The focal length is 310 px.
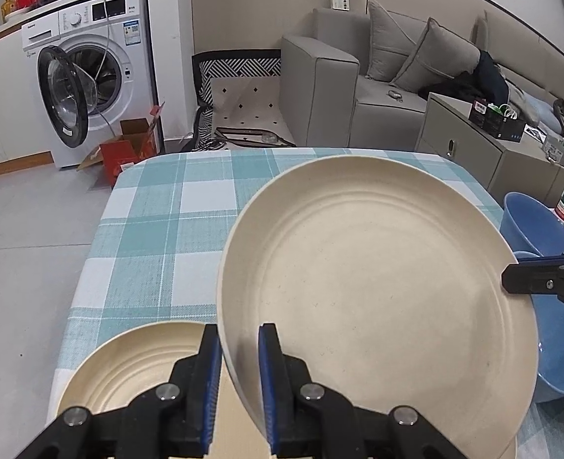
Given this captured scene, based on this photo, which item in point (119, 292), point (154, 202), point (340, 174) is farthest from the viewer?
point (154, 202)

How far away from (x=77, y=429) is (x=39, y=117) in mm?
1678

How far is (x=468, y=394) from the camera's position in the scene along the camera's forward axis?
0.132m

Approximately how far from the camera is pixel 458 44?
1.156 metres

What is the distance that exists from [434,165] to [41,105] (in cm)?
162.7

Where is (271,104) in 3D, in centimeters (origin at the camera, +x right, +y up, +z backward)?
(-5.0, 81.6, -187.7)

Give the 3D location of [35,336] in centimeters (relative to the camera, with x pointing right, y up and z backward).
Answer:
(-72.3, -30.9, -64.3)

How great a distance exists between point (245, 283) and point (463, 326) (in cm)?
13.8

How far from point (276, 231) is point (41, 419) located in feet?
2.675

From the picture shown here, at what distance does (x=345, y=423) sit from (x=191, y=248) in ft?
1.007

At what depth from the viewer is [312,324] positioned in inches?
5.79

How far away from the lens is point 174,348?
0.771ft

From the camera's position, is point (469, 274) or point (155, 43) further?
point (155, 43)

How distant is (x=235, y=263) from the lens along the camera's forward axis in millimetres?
141

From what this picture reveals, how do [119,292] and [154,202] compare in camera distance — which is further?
[154,202]

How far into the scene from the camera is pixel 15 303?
27.75 inches

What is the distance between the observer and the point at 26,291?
0.749m

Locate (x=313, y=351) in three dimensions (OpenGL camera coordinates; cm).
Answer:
(1.6, -5.8, -13.8)

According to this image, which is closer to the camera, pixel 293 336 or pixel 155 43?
pixel 293 336

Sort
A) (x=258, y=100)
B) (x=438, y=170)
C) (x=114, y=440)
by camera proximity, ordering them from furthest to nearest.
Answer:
(x=258, y=100)
(x=438, y=170)
(x=114, y=440)

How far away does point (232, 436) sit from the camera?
0.192 metres

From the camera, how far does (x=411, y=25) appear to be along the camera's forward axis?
1.340 m

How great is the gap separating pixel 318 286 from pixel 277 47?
1.862 m
